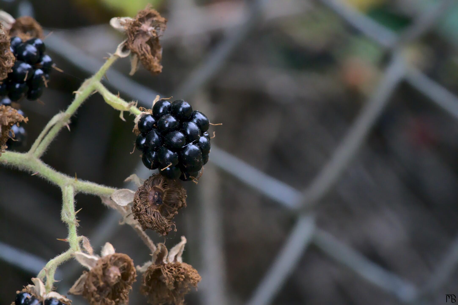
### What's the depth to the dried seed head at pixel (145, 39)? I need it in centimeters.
about 12.5 centimeters

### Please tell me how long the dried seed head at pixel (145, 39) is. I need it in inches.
about 0.5 inches

